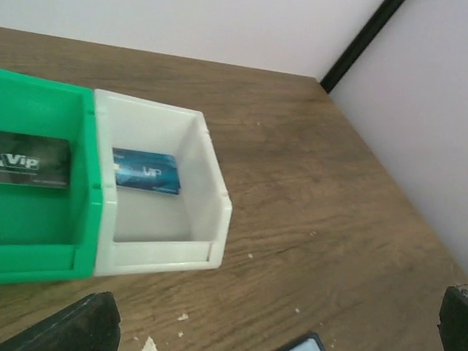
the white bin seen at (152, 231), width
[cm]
11.9 centimeters
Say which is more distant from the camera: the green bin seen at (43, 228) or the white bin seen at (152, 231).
the white bin
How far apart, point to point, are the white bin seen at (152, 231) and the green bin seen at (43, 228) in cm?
9.9 centimeters
